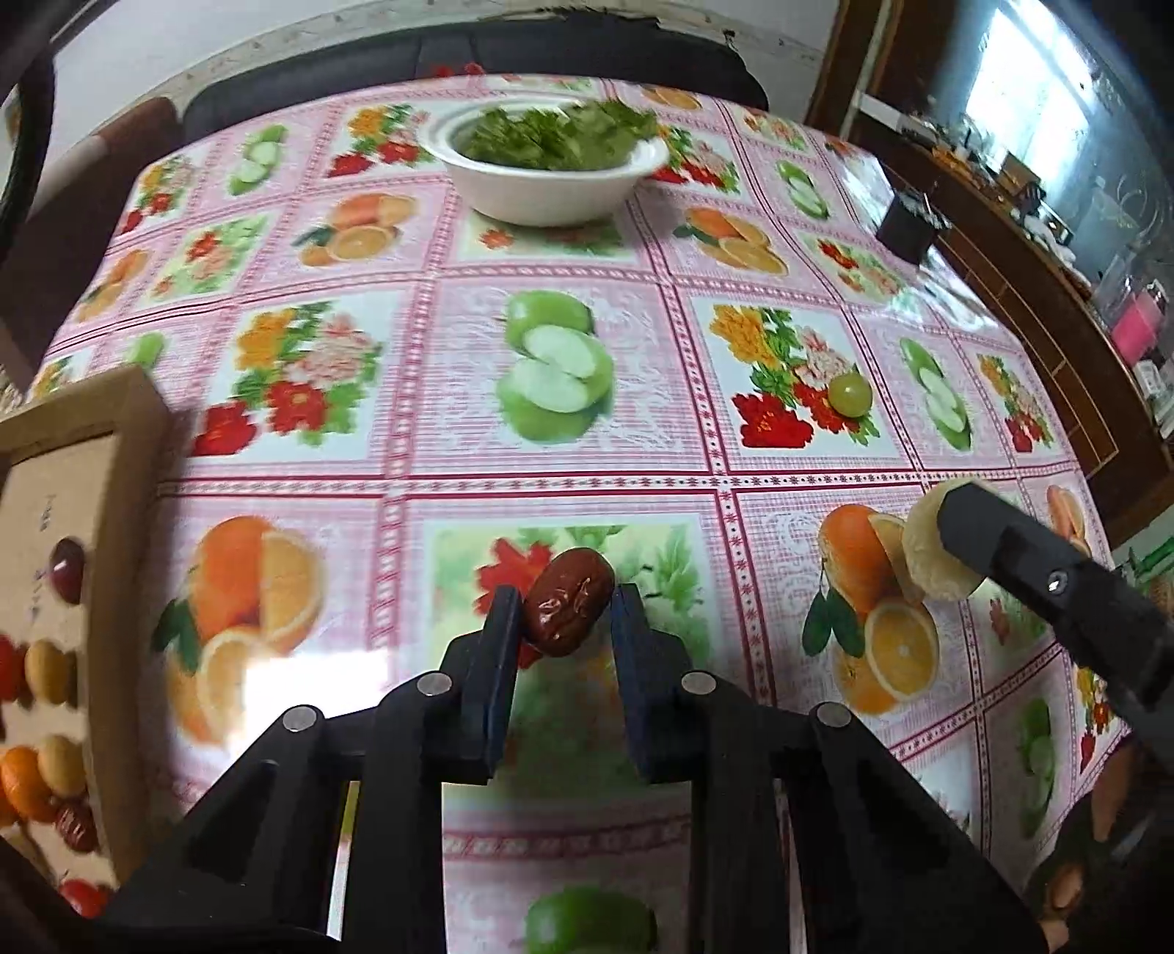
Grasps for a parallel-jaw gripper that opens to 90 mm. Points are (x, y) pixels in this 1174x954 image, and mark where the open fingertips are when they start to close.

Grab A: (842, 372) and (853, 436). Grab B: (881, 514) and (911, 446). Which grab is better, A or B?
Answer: A

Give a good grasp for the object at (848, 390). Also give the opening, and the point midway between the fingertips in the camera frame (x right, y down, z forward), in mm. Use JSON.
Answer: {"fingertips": [[834, 371], [856, 434]], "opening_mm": 40, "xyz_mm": [138, -39, 189]}

